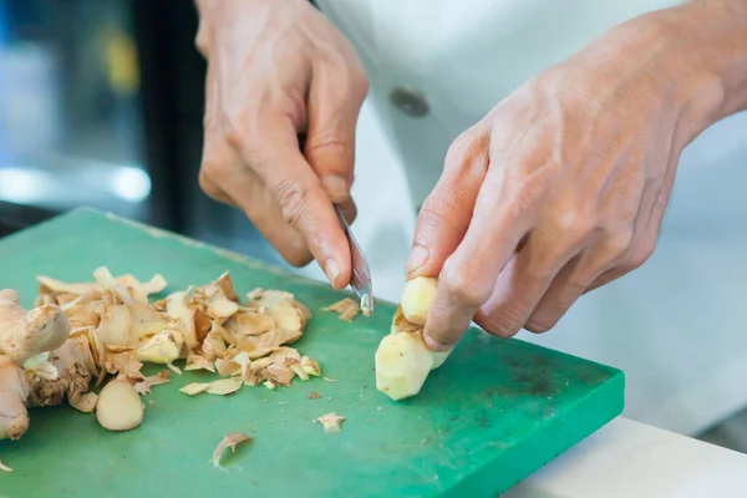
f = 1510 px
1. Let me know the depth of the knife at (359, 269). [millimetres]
About 812 millimetres.
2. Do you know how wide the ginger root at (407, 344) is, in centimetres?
About 3.4 centimetres.
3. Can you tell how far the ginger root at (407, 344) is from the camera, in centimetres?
About 73.9 centimetres.
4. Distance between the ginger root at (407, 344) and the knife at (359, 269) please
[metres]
About 0.085 metres.
